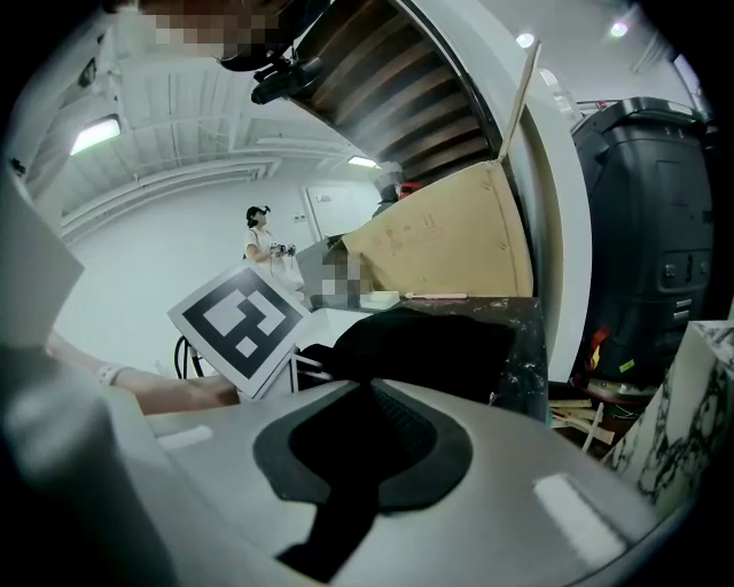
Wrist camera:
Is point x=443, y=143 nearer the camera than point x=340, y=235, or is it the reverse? point x=340, y=235
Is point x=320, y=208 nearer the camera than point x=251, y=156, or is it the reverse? point x=251, y=156
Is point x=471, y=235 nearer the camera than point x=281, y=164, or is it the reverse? point x=471, y=235
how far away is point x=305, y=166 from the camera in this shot about 2.51 meters
